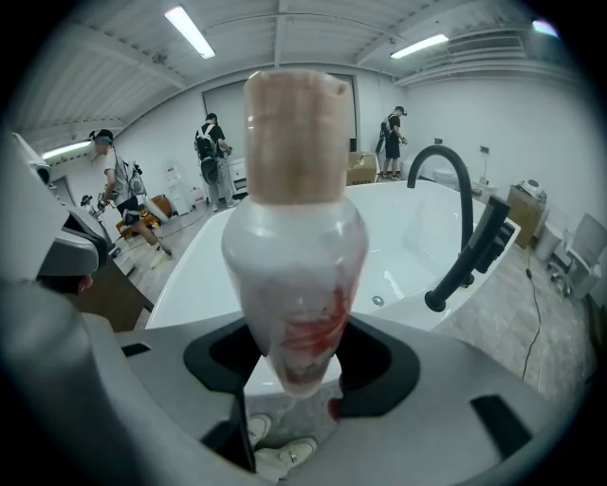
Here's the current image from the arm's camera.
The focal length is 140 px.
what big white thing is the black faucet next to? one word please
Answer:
bathtub
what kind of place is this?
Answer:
an indoor workshop or lab
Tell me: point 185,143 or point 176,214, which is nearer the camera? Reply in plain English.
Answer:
I'd say point 185,143.
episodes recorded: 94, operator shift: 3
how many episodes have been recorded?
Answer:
94 episodes have been recorded.
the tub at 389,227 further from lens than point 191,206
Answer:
Nope
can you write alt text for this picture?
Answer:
a gripper holds up an item with red markings in a bright workshop while people stand and walk around in the background.
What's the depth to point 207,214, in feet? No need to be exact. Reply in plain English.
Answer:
Point 207,214 sits about 8 ft away.
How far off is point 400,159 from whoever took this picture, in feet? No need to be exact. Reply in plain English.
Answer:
Maybe 11 ft.
